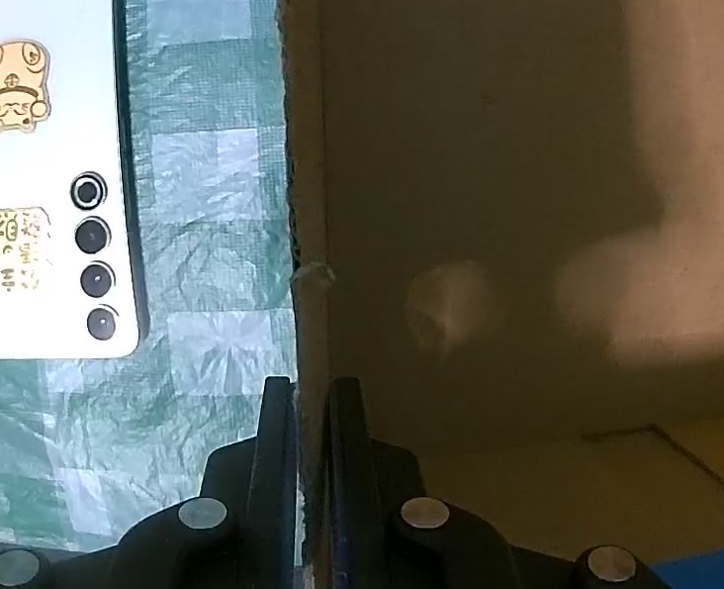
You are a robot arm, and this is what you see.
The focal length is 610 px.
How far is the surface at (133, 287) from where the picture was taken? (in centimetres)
19.3
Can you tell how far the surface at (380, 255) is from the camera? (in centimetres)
19.8
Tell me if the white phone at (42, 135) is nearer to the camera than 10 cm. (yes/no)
No.
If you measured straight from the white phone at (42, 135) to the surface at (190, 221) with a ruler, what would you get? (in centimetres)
6.1
